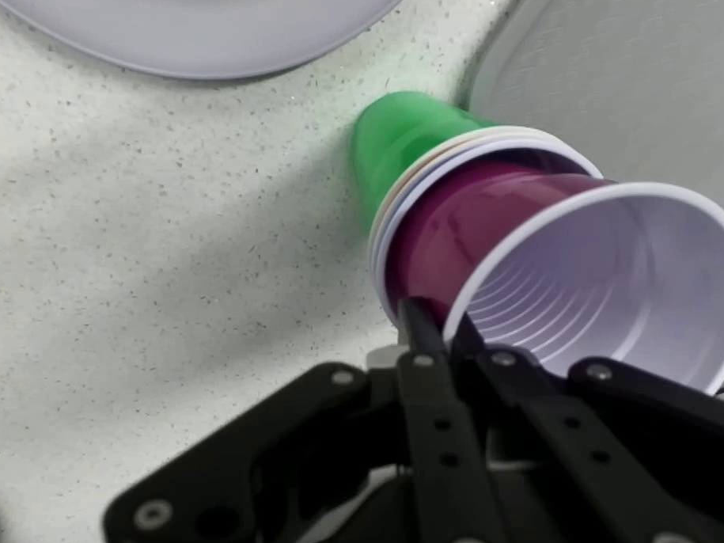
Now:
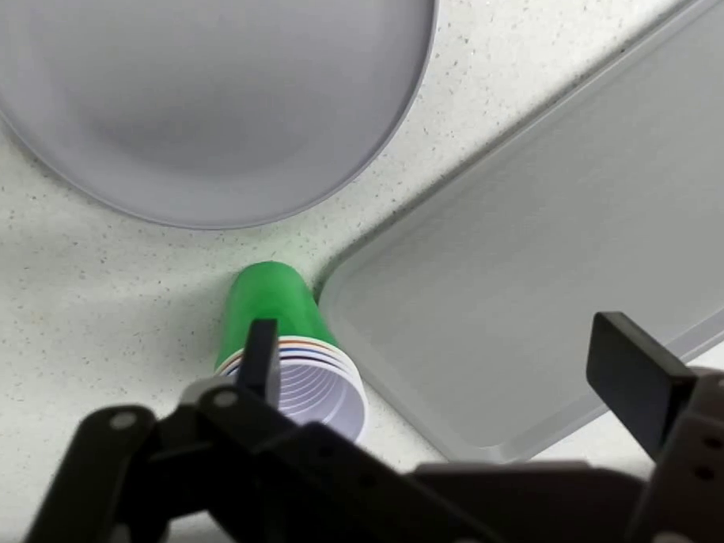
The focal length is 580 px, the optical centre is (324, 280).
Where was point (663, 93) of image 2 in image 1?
out of view
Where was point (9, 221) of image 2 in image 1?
[53, 146]
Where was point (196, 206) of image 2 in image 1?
[267, 38]
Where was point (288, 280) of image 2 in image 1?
[422, 104]
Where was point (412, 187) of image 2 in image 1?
out of view
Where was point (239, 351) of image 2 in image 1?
[394, 188]
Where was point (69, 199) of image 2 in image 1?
[109, 90]
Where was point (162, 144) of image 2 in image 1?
out of view
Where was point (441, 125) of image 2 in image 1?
out of view
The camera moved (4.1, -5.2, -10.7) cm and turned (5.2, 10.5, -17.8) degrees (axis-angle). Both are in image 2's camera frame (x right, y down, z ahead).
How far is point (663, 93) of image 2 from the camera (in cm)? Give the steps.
Same point in image 1: out of view, so can't triangulate
Depth by eye ~ 40.5 cm
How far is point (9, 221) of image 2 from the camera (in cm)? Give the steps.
Same point in image 1: (53, 146)
Lens distortion: small
Without the rotation = (53, 146) rotated by (-5.2, -10.5, 17.8) degrees = (-27, 90)
Parallax in y = 90 - 221 = -131 px
Pixels from centre = 90 - 280 = -190 px
Depth = (focal length * move down - pixels from centre * move ahead) / parallax = (580 * (-5.2) - (-190) * (-10.7)) / (-131) = (-3016 - 2033) / (-131) = -5049 / (-131) = 38.5 cm
